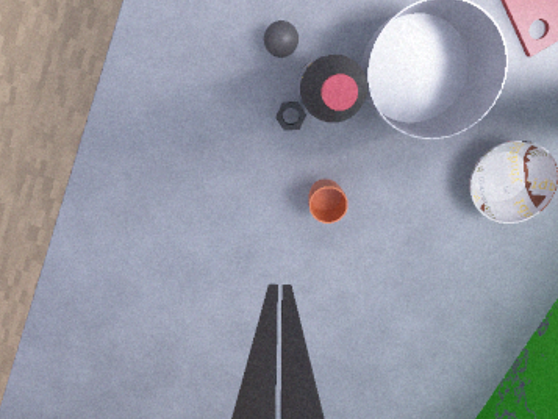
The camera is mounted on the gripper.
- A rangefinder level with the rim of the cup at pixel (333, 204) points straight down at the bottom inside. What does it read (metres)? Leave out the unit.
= 0.038
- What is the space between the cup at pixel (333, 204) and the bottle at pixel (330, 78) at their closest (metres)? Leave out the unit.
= 0.083
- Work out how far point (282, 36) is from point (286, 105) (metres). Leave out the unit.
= 0.079
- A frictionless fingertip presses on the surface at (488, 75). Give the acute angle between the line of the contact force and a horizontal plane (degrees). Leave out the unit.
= 3
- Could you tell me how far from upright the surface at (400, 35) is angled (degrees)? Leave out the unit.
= 90
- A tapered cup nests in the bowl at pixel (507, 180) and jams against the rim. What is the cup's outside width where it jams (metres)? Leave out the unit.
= 0.098
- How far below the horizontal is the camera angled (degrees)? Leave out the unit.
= 72
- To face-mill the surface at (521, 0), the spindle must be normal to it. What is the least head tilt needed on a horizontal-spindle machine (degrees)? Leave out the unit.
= 90
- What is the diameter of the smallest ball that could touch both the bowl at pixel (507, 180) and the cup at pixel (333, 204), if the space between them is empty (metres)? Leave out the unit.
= 0.147
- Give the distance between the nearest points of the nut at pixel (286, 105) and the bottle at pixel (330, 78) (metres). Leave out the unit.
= 0.006
